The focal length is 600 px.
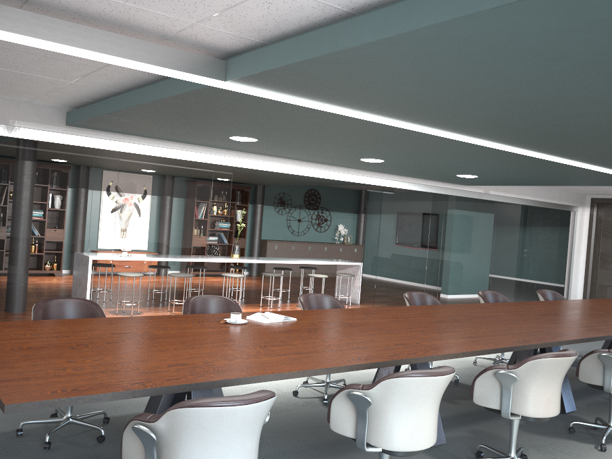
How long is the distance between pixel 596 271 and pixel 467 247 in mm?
3290

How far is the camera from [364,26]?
88.4 inches

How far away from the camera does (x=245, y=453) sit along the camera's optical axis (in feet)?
6.73

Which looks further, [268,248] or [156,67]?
[268,248]

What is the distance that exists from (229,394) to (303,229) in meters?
10.1

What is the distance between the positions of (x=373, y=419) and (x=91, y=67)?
267cm

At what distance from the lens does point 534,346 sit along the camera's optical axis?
3672mm

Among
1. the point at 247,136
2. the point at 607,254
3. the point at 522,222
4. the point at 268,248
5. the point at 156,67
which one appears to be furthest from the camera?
the point at 268,248

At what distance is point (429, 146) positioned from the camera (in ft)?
16.2

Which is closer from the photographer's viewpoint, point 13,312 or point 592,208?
point 13,312

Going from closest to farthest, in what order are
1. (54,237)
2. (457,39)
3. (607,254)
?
(457,39) → (54,237) → (607,254)

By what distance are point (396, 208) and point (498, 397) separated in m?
5.00

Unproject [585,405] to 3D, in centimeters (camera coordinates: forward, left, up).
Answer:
(499, -232, -146)

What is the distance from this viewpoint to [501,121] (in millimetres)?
3581

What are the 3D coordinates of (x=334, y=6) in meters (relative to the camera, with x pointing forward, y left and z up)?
(2.32, -0.11, 0.86)

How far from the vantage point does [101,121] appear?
16.0 ft

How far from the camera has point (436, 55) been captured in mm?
2322

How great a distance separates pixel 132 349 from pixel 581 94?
2369 mm

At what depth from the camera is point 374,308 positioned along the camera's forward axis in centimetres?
470

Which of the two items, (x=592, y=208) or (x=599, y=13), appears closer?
(x=599, y=13)

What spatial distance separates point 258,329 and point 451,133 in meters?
1.92

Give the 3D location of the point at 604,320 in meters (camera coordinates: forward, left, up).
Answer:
(5.05, -2.50, -0.76)

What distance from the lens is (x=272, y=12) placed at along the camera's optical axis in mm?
2445
